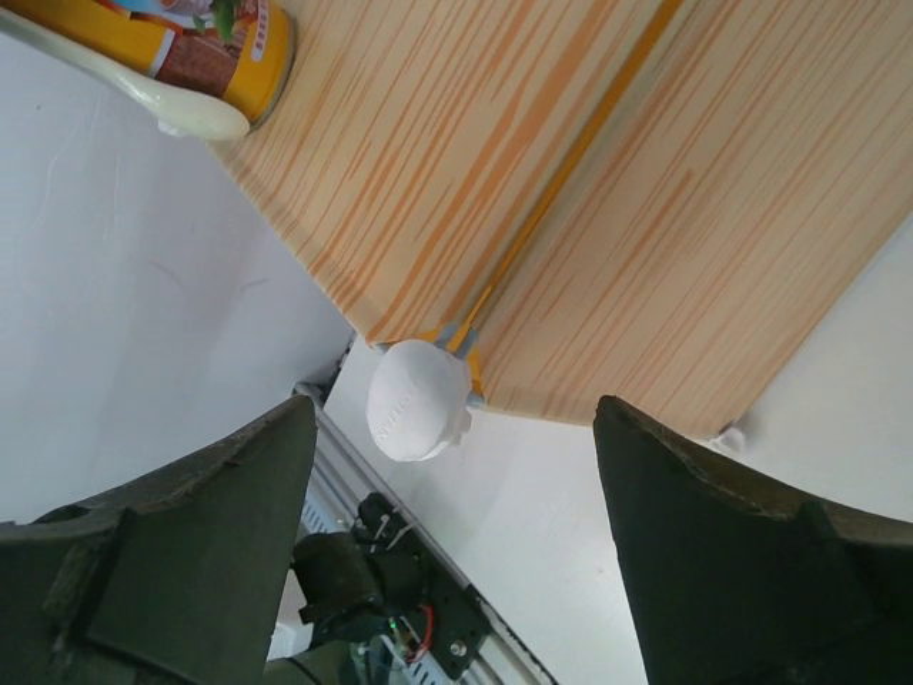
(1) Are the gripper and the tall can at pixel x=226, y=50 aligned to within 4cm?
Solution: no
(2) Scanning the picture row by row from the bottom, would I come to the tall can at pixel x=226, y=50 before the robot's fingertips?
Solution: no
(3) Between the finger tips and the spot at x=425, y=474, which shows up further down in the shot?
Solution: the spot at x=425, y=474
